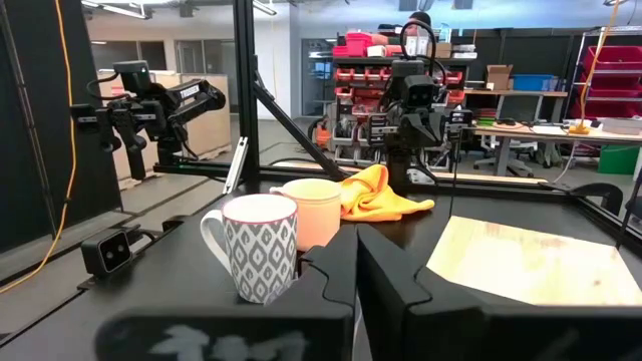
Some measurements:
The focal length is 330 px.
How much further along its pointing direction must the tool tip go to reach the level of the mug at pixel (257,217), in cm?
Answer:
Still 21 centimeters.
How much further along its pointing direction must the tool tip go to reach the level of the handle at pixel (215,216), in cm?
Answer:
Still 23 centimeters.
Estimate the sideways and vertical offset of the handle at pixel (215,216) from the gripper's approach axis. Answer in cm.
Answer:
Shift 13 centimeters left and 11 centimeters down.
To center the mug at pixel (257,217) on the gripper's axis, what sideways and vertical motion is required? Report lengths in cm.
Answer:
It's 8 centimeters left and 10 centimeters down in the gripper's frame.
